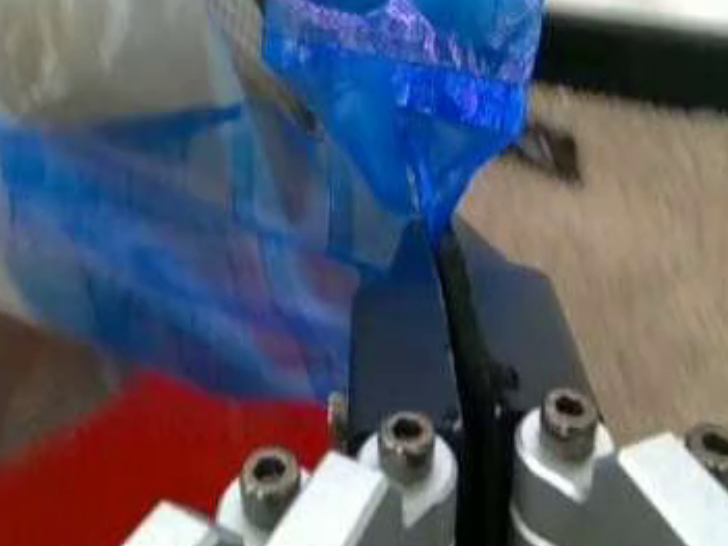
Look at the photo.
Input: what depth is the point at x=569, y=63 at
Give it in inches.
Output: It's roughly 19.3 in from the lens.
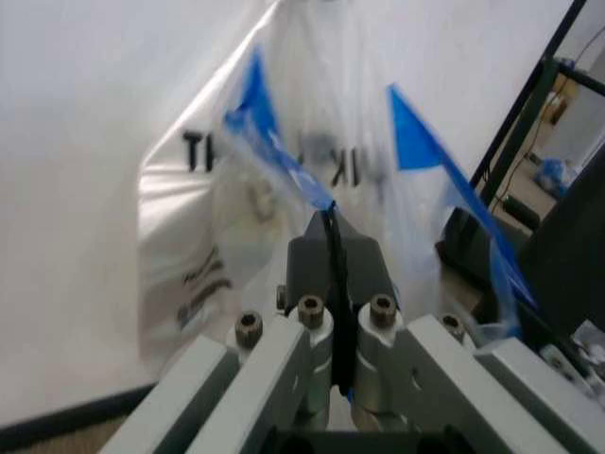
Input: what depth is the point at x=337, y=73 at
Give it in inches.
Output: It's roughly 15.0 in from the lens.
